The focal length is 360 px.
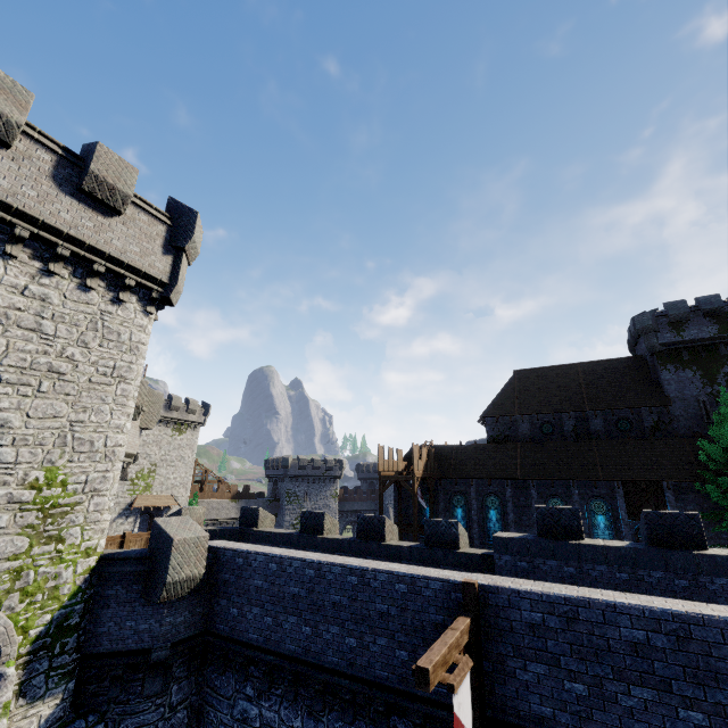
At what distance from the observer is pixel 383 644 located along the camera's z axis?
956 centimetres

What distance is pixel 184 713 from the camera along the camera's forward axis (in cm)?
1193

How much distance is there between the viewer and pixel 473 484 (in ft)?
108

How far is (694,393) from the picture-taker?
1176 inches

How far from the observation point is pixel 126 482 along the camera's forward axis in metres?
41.9

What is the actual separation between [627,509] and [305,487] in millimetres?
46118

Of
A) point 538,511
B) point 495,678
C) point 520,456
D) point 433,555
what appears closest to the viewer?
point 495,678

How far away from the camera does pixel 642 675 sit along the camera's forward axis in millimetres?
7152

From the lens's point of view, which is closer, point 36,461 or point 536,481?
point 36,461

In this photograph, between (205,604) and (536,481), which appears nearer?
(205,604)

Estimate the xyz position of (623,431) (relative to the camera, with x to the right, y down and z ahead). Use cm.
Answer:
(2249, 586, 3150)

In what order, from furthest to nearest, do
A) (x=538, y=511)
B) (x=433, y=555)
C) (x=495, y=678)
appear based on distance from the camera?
(x=433, y=555), (x=538, y=511), (x=495, y=678)

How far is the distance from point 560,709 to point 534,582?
2.27m

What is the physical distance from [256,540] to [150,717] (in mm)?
6832

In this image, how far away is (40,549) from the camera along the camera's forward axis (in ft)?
32.6

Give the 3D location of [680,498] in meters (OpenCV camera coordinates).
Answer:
(22.85, 9.72, 26.25)

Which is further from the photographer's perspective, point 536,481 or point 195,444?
point 195,444

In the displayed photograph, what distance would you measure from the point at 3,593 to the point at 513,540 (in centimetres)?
1428

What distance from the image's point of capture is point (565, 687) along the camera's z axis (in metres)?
7.64

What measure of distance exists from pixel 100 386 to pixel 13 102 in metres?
8.14

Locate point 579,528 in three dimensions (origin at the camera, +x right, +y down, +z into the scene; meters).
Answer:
(6.94, 5.29, 11.71)

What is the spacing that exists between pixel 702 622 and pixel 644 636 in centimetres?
105

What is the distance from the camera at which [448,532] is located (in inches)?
533
